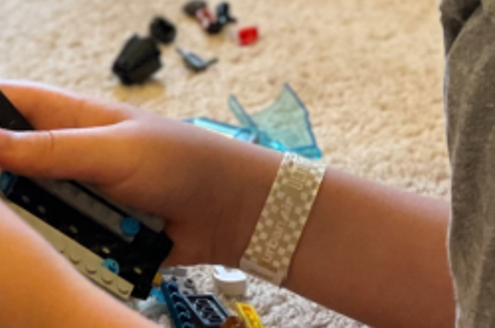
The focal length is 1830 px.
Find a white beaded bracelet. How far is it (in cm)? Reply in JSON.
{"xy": [284, 218], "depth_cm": 73.9}
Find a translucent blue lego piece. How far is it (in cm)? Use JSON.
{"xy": [270, 125], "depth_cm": 90.9}
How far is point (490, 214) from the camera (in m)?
0.57
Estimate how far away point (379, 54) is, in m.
0.97
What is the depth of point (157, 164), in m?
0.71
